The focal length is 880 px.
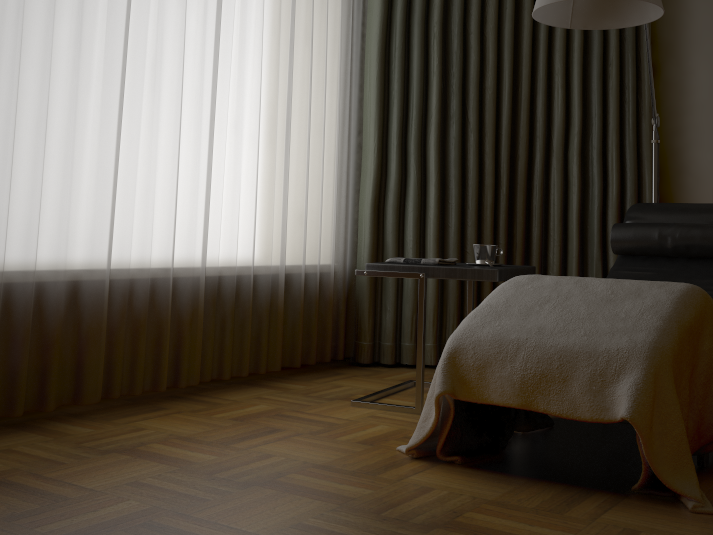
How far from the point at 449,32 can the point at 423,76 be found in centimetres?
27

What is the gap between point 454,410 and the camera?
2504 millimetres

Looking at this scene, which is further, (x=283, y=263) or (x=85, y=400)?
(x=283, y=263)

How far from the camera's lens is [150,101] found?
3207mm

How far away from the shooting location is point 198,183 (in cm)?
339

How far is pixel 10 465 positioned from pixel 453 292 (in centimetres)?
231

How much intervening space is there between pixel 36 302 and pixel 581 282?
5.63 feet

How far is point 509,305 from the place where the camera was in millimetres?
2596

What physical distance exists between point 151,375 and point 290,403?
1.68 feet

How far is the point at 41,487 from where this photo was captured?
2.25m

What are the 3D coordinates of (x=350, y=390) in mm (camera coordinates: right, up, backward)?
(-21, -486, -3648)

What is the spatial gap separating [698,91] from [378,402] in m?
2.49

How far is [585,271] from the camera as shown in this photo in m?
4.47

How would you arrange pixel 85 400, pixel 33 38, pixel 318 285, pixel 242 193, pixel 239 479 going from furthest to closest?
pixel 318 285 > pixel 242 193 > pixel 85 400 > pixel 33 38 > pixel 239 479

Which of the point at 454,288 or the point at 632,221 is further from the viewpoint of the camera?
the point at 454,288

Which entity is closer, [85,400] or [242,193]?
[85,400]

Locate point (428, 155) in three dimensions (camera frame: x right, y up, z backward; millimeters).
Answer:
(349, 540, -4245)

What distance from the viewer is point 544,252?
4507 millimetres

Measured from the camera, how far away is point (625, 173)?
444 centimetres

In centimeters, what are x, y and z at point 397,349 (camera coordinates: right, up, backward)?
(20, -39, -431)

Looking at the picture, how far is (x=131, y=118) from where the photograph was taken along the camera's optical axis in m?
3.14

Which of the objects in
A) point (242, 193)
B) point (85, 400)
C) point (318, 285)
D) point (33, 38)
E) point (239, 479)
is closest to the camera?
point (239, 479)

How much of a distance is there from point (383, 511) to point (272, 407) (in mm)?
1223
